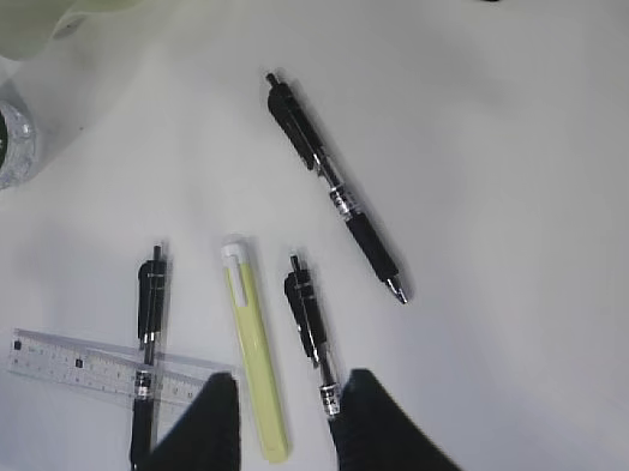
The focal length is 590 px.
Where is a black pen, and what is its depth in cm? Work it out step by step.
Location: (283, 107)
Endpoints: (266, 77), (402, 302)
Size in pixels = sqrt((402 - 266)^2 + (302 - 77)^2) = 263 px
Physical size ≈ 14.6 cm
Distance = focal length * physical size / size in pixels = 590 * 14.6 / 263 = 32.8 cm
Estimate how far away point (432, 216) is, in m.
0.315
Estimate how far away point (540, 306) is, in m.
0.302
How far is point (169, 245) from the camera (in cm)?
35.7
